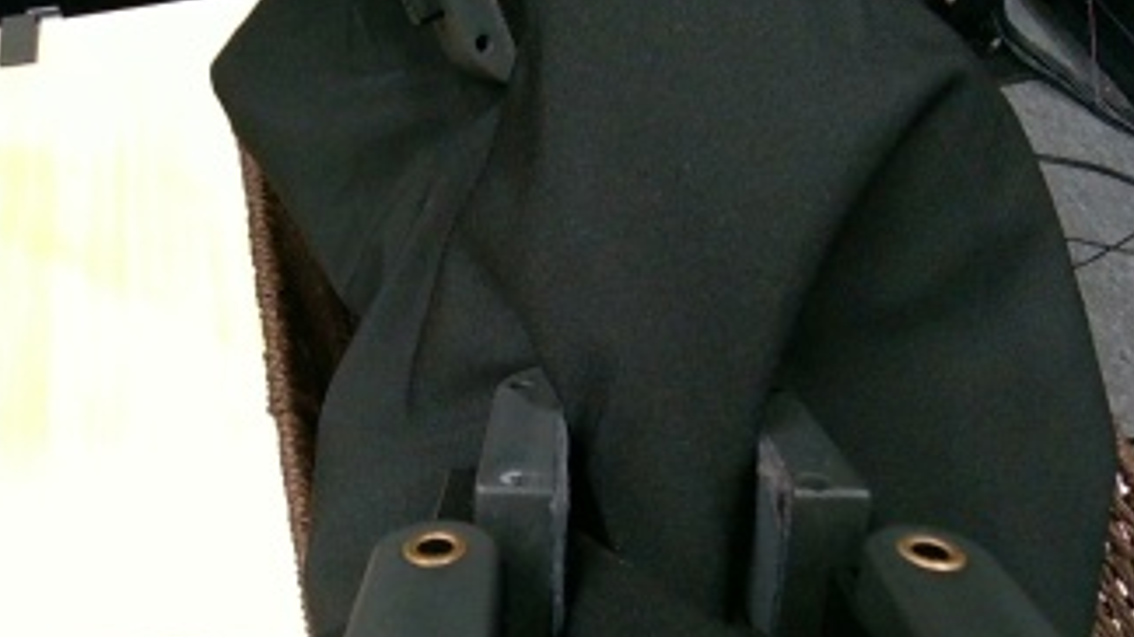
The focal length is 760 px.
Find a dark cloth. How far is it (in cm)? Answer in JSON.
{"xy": [705, 222], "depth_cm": 9.1}
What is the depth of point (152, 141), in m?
0.45
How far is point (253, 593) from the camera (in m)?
0.33
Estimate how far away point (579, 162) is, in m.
0.10
